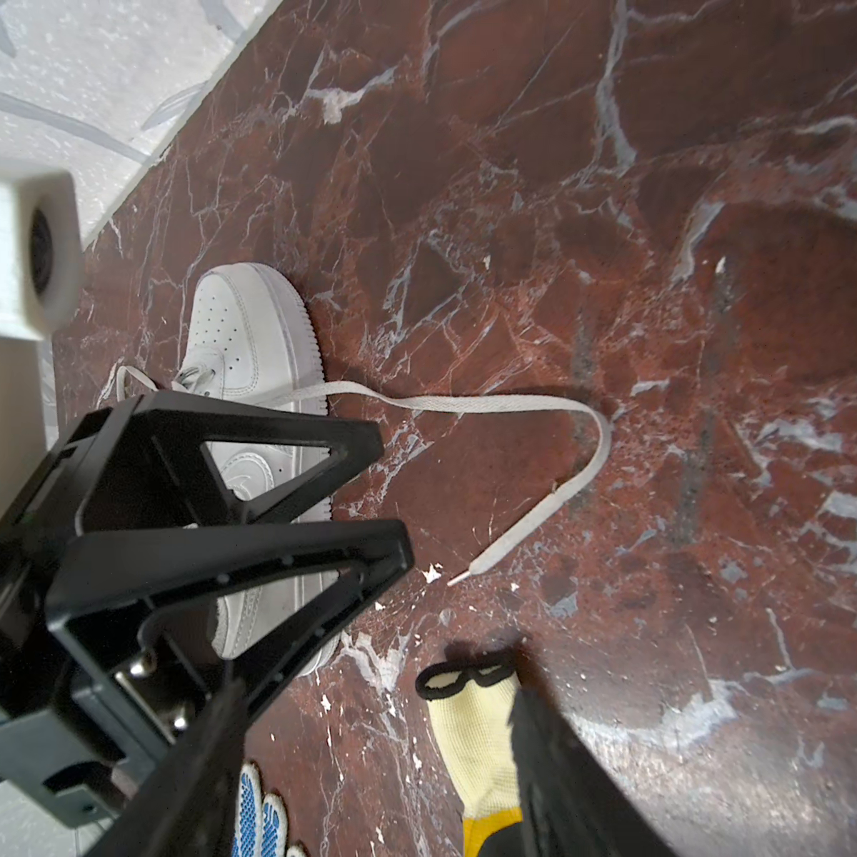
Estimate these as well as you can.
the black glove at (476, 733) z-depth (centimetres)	25.4
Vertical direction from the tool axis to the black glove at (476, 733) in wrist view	down
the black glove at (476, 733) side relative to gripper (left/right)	right
